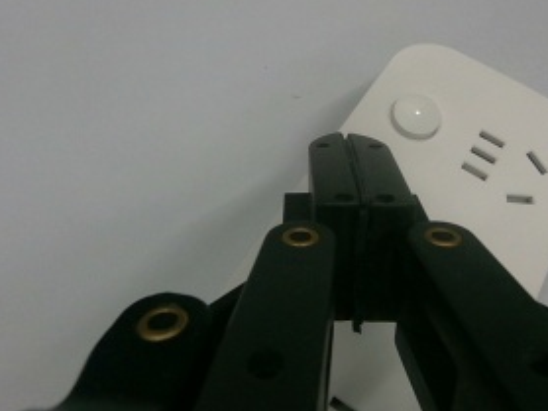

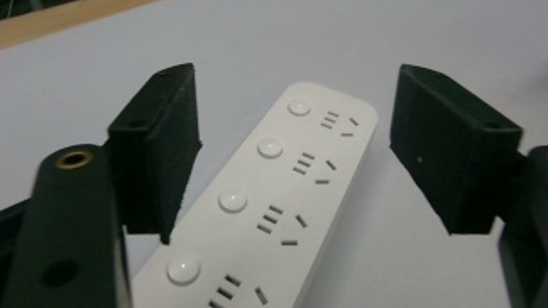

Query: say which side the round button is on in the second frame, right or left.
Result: Left
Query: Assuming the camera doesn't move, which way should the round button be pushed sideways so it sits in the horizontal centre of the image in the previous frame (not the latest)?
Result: Left
